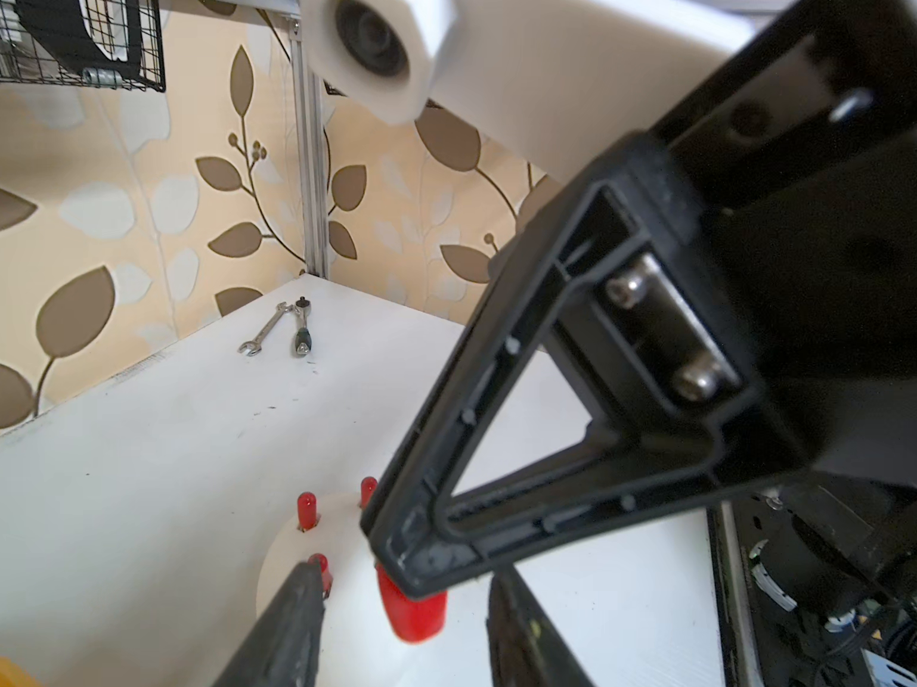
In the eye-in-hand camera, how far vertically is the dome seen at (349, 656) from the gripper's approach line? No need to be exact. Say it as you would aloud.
fifteen centimetres down
